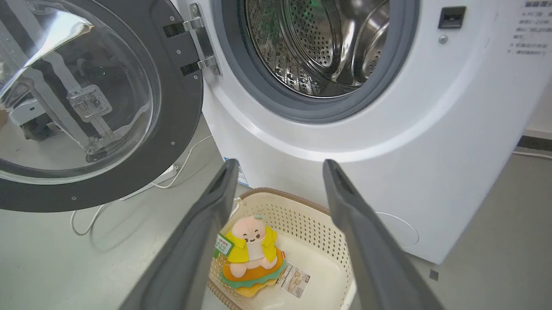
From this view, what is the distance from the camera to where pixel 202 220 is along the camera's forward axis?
0.07 m

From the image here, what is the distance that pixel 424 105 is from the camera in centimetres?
28.1

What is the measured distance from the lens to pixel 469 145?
26.2 cm

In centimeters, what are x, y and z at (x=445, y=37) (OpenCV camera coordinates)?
(19.1, -12.9, 22.7)

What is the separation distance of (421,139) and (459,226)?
0.599ft

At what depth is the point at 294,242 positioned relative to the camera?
1.801 ft

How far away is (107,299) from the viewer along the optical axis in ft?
1.77

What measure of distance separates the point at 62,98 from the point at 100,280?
53.1 centimetres

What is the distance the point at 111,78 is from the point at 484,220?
2.916ft

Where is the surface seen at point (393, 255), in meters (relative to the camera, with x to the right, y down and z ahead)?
(0.035, 0.030, 0.062)

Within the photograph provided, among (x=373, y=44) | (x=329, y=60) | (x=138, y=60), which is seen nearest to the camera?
(x=138, y=60)

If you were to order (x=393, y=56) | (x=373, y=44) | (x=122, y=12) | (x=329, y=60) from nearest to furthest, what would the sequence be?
(x=393, y=56), (x=122, y=12), (x=373, y=44), (x=329, y=60)

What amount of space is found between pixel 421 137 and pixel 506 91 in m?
0.10

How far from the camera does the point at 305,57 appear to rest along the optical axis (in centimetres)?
71.5

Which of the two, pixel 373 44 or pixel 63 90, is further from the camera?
pixel 373 44

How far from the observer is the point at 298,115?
42.4 centimetres

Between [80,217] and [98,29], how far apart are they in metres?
0.82

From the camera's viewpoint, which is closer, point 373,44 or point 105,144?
point 105,144

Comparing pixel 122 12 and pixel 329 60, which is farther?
pixel 329 60

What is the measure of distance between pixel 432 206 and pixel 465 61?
0.23m

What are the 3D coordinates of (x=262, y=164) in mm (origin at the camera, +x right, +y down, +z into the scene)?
(-32, 31, 568)

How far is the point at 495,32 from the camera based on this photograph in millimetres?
190

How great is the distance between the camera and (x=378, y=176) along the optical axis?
0.38 metres
